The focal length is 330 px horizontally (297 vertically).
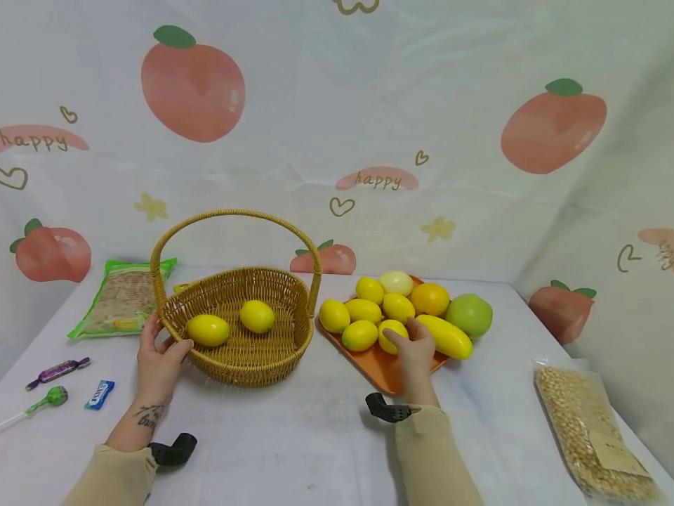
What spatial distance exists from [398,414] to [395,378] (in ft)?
0.370

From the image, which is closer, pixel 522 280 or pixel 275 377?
pixel 275 377

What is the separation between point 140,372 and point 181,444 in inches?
4.62

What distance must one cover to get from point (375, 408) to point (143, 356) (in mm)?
343

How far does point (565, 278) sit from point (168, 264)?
0.867m

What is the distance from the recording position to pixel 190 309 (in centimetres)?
59.3

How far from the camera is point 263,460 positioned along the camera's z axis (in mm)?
436

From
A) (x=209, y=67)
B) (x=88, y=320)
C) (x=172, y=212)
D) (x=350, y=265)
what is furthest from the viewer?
(x=350, y=265)

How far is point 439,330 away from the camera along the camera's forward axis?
62.2cm

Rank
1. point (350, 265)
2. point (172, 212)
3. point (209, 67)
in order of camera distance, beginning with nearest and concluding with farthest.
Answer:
point (209, 67)
point (172, 212)
point (350, 265)

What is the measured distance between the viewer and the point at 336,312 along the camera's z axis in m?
0.625

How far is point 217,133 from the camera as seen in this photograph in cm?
52.4

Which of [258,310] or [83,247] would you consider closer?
[258,310]

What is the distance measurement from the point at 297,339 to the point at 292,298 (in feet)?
0.338

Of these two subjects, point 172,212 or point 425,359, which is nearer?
point 425,359

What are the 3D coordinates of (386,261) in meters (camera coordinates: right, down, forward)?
(0.117, 0.022, 0.801)

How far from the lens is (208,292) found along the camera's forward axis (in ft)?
2.012

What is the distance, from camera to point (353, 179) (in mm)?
614

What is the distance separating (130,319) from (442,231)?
2.158 ft

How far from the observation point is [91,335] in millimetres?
526

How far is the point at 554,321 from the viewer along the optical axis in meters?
0.782

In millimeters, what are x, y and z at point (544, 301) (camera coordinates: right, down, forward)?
(470, 122, 798)

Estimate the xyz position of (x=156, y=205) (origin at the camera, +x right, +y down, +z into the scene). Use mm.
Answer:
(-354, -103, 610)
